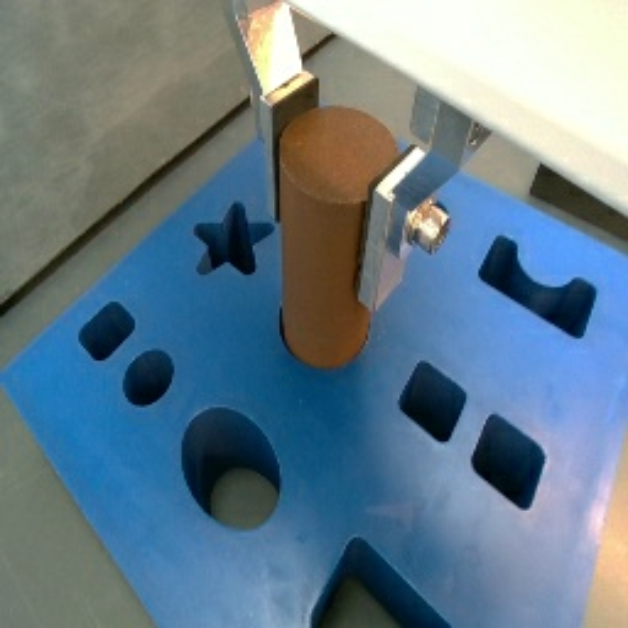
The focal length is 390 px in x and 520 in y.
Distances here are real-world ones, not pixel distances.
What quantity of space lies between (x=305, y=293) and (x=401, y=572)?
0.267ft

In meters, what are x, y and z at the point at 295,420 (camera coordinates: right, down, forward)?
(-0.005, 0.032, 0.160)

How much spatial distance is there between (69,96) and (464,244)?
285mm

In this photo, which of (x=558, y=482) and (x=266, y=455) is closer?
(x=558, y=482)

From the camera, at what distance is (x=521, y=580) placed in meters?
0.13

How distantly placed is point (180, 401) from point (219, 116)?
0.809 feet

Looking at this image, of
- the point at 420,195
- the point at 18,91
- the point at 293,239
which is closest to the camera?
the point at 420,195

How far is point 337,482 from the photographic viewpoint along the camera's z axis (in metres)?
0.15

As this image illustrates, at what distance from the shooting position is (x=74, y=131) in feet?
0.92

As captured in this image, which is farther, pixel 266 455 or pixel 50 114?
pixel 50 114

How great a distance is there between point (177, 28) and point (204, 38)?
0.02m

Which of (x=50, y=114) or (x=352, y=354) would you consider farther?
(x=50, y=114)

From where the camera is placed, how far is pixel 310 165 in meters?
0.12

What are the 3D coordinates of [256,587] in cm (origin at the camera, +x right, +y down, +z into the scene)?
(-1.7, 7.0, 13.1)

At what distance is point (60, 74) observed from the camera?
0.907ft

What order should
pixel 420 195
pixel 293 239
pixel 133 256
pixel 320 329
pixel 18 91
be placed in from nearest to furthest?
1. pixel 420 195
2. pixel 293 239
3. pixel 320 329
4. pixel 133 256
5. pixel 18 91

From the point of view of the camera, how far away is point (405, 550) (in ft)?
0.44

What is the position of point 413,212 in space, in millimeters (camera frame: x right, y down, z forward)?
(31, -23, 111)

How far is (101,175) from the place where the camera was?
11.45 inches

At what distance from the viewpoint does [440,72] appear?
0.244ft

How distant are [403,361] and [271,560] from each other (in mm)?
83

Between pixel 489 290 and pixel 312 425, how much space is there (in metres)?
0.10

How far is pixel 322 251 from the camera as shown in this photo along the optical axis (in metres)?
0.13
